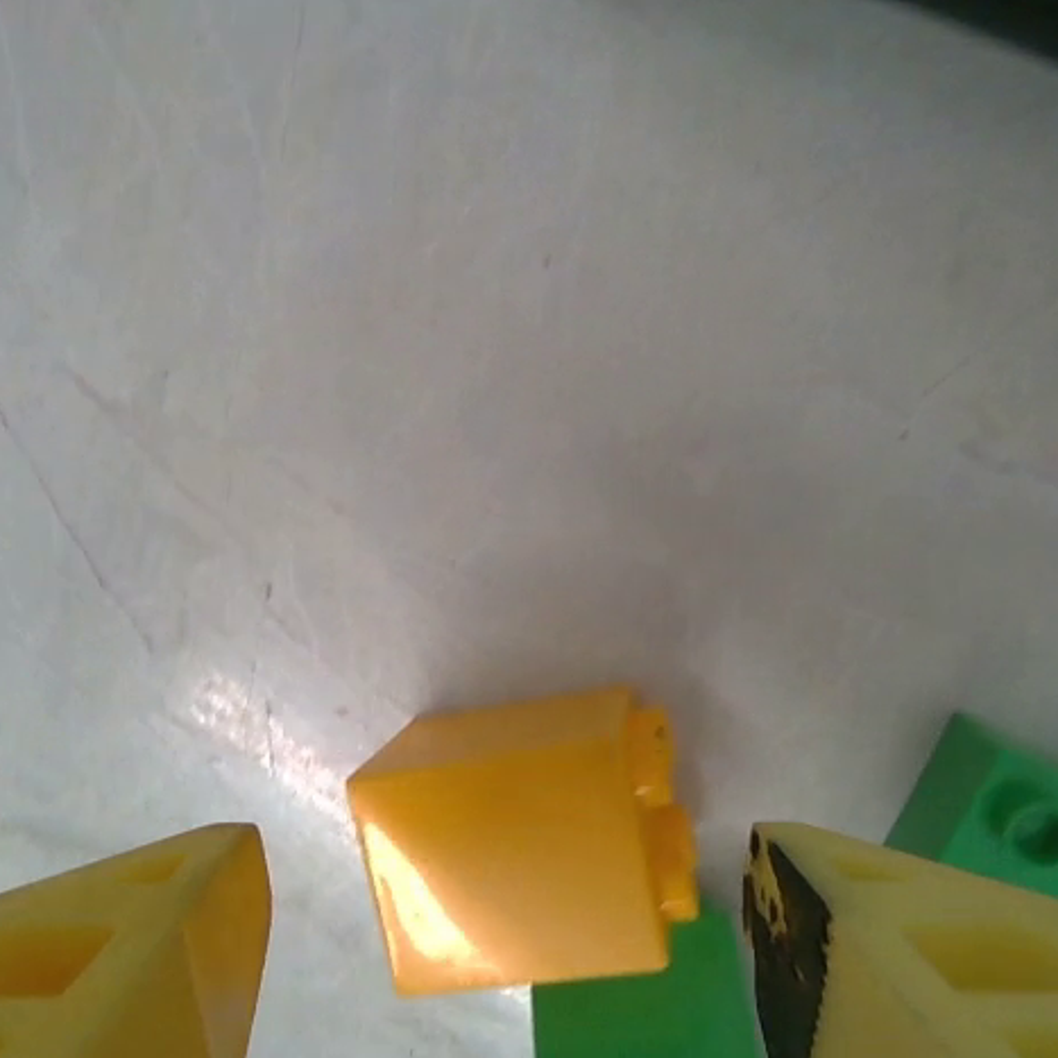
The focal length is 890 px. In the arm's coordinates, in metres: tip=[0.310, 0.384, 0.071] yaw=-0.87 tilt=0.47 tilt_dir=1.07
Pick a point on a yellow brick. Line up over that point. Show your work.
Yellow brick: pixel (524, 839)
Where the gripper would land: (537, 799)
Error right in the picture ≈ -0.002 m
Error up in the picture ≈ -0.005 m
Picture right, in the arm's axes = (cos(yaw), sin(yaw)) = (cos(-0.87), sin(-0.87)) = (0.645, -0.764)
Picture up, in the arm's axes = (-sin(yaw), cos(yaw)) = (0.764, 0.645)
Move = error right × picture right + error up × picture up = -0.002 × (0.645, -0.764) + (-0.005) × (0.764, 0.645) = (-0.005, -0.002) m
Goal = tip + move = (0.310, 0.384) + (-0.005, -0.002) = (0.305, 0.382) m
Distance to move = √((-0.005)² + (-0.002)²) = 0.005 m
Lined up before moving (within 0.02 m)? 0.005 < 0.02, so yes
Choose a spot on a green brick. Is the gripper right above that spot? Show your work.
Green brick: pixel (619, 1011)
Where the gripper would land: (537, 799)
Error right in the picture ≈ 0.010 m
Error up in the picture ≈ -0.035 m
Picture right, in the arm's axes = (cos(yaw), sin(yaw)) = (cos(-0.87), sin(-0.87)) = (0.645, -0.764)
Picture up, in the arm's axes = (-sin(yaw), cos(yaw)) = (0.764, 0.645)
Move = error right × picture right + error up × picture up = 0.010 × (0.645, -0.764) + (-0.035) × (0.764, 0.645) = (-0.020, -0.030) m
Goal = tip + move = (0.310, 0.384) + (-0.020, -0.030) = (0.290, 0.354) m
Distance to move = √((-0.020)² + (-0.030)²) = 0.036 m
Lined up (within 0.02 m)? 0.036 ≥ 0.02, so no
